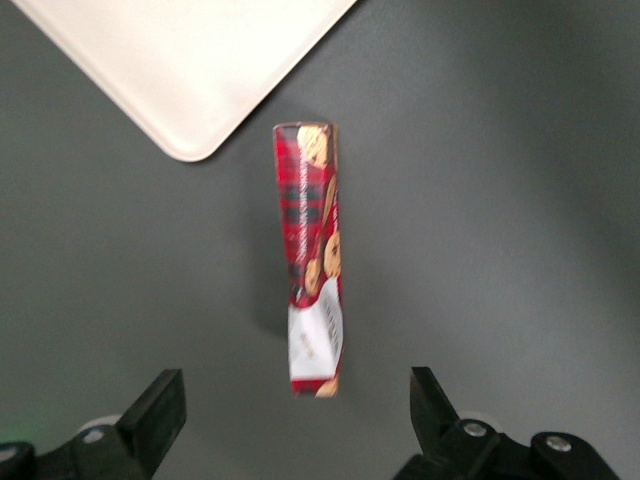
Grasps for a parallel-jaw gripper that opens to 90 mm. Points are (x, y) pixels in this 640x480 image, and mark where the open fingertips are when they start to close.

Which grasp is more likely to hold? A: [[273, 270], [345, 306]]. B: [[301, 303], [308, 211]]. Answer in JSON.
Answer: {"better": "A", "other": "too_narrow"}

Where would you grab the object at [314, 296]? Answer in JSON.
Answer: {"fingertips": [[261, 237], [347, 279]]}

